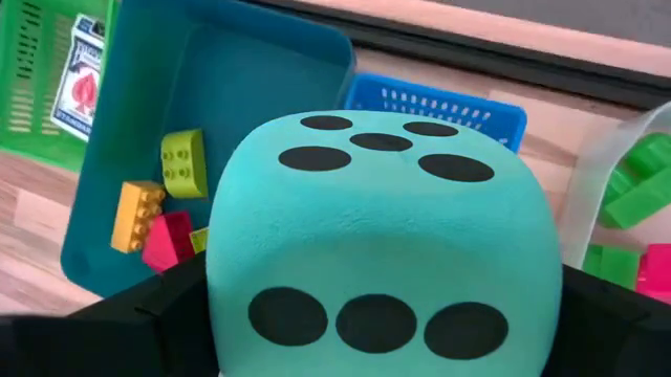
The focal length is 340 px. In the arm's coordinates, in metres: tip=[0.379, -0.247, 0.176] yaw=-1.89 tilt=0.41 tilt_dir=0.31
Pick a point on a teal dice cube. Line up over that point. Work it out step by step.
Teal dice cube: at (385, 260)
Spot straight below the gripper: (368, 247)
Gap right in the image ≈ 0.010 m
Gap up in the image ≈ 0.008 m (as if seen from straight overhead; perspective puts the point's pixel below the landing spot)
Image right, in the arm's axes = (cos(yaw), sin(yaw)) = (cos(-1.89), sin(-1.89)) = (-0.314, -0.949)
Image up, in the arm's axes = (-sin(yaw), cos(yaw)) = (0.949, -0.314)
Move = gap right * image right + gap up * image up = 0.010 * (-0.314, -0.949) + 0.008 * (0.949, -0.314) = (0.004, -0.012) m
Target = tip + move = (0.379, -0.247) + (0.004, -0.012) = (0.383, -0.259) m
Length of the move = sqrt(0.004^2 + (-0.012)^2) = 0.013 m
Lined up to begin with (within 0.02 m)? 0.013 < 0.02, so yes
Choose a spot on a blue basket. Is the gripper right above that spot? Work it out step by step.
Blue basket: at (381, 93)
Spot straight below the gripper: (368, 247)
Gap right in the image ≈ -0.014 m (as if seen from straight overhead; perspective puts the point's pixel right of the landing spot)
Gap up in the image ≈ 0.083 m
Image right, in the arm's axes = (cos(yaw), sin(yaw)) = (cos(-1.89), sin(-1.89)) = (-0.314, -0.949)
Image up, in the arm's axes = (-sin(yaw), cos(yaw)) = (0.949, -0.314)
Move = gap right * image right + gap up * image up = -0.014 * (-0.314, -0.949) + 0.083 * (0.949, -0.314) = (0.083, -0.013) m
Target = tip + move = (0.379, -0.247) + (0.083, -0.013) = (0.462, -0.260) m
Length of the move = sqrt(0.083^2 + (-0.013)^2) = 0.084 m
Lined up (within 0.02 m)? 0.084 >= 0.02, so no
